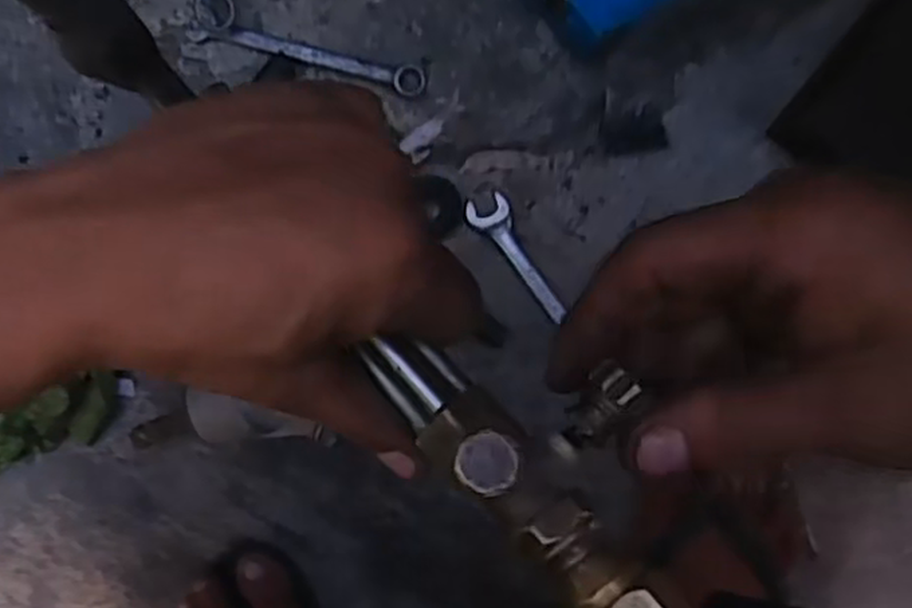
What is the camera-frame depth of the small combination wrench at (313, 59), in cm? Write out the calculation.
Edges: (202, 33), (422, 95)
True size parallel to the image plane ≈ 14.9 cm
Size in pixels = √((422 − 202)² + (95 − 33)²) = 229 px
Focal length ≈ 850 px
Distance from the camera = focal length × true size / size in pixels = 850 × 14.9 / 229 = 55.3 cm
